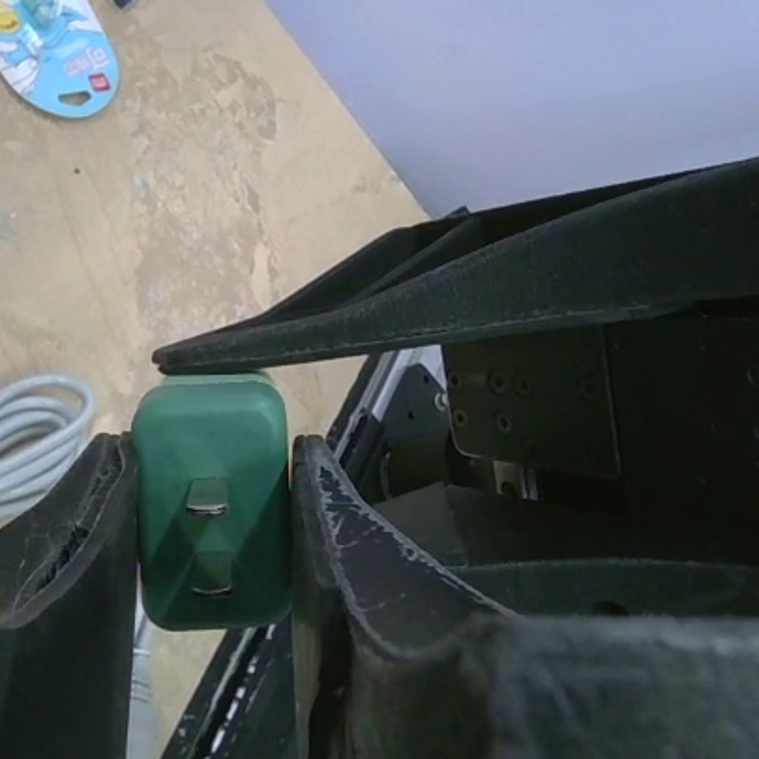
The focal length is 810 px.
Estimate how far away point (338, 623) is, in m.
0.068
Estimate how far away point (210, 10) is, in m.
0.612
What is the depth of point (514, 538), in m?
0.160
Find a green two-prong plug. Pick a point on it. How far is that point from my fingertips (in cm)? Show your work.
Where the fingertips would meet: at (220, 453), depth ≈ 14.8 cm
Green two-prong plug: at (208, 430), depth ≈ 13.3 cm
Ahead = object depth - fingertip depth = 13.3 - 14.8 = -1.5 cm
Right of the fingertips ≈ -0.1 cm
Down from the fingertips ≈ -0.6 cm
Straight-line distance = √(ahead² + right² + down²) = √((-1.5)² + (-0.1)² + (-0.6)²) = 1.6 cm
